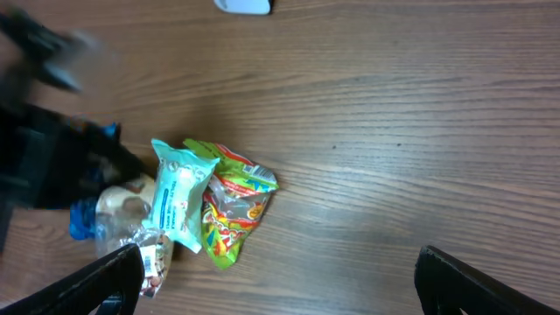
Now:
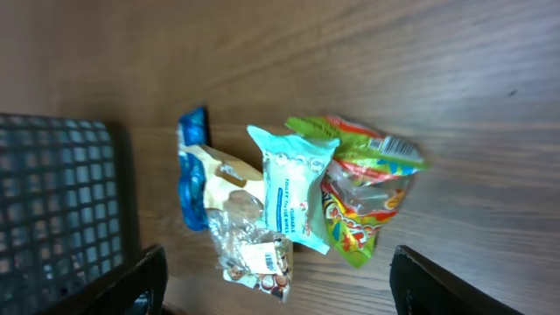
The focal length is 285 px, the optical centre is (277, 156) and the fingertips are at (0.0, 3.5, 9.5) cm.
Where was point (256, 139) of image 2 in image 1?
[156, 149]
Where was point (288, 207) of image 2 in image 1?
[171, 205]
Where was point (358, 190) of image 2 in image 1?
[229, 199]
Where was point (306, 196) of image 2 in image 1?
[187, 197]
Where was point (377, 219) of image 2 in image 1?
[241, 226]
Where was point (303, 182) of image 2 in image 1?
[187, 185]
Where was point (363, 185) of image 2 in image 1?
[234, 197]
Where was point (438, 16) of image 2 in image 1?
[300, 91]
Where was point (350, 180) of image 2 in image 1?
[225, 193]
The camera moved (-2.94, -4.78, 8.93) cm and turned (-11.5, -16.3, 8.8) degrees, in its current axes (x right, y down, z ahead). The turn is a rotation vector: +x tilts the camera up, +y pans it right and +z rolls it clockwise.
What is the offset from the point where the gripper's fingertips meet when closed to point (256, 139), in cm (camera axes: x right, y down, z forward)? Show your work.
Same point in image 1: (156, 149)
Lens distortion: small
With the camera's turn undone = (156, 149) rotated by (11.5, 16.3, -8.8) degrees = (238, 105)
Parallax in y = 105 - 139 = -34 px
Pixels from centre = 105 - 156 = -51 px
Depth = (focal length * move down - pixels from centre * move ahead) / parallax = (285 * (-4.78) - (-51) * 8.93) / (-34) = (-1362.3 - (-455.43)) / (-34) = -906.87 / (-34) = 26.7 cm
Right of the camera = (x - centre x) * depth / focal length = (256 - 277) * 26.7 / 285 = -2.0 cm
Down from the camera = (y - centre y) * depth / focal length = (139 - 156) * 26.7 / 285 = -1.6 cm
Offset = (right, down, depth) - fingertips = (-2.0, -1.6, 26.7) - (0.0, 3.5, 9.5) = (-2.0, -5.1, 17.2) cm
Between the fingers? no
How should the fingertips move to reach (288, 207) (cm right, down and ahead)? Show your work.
Same point in image 1: (171, 205)
Lens distortion: small
With the camera's turn undone = (171, 205) rotated by (11.5, 16.3, -8.8) degrees = (261, 154)
Parallax in y = 154 - 207 = -53 px
Pixels from centre = 154 - 156 = -2 px
Depth = (focal length * move down - pixels from centre * move ahead) / parallax = (285 * (-4.78) - (-2) * 8.93) / (-53) = (-1362.3 - (-17.86)) / (-53) = -1344.44 / (-53) = 25.4 cm
Right of the camera = (x - centre x) * depth / focal length = (288 - 277) * 25.4 / 285 = 1.0 cm
Down from the camera = (y - centre y) * depth / focal length = (207 - 156) * 25.4 / 285 = 4.5 cm
Offset = (right, down, depth) - fingertips = (1.0, 4.5, 25.4) - (0.0, 3.5, 9.5) = (1.0, 1.0, 15.9) cm
Between the fingers? no
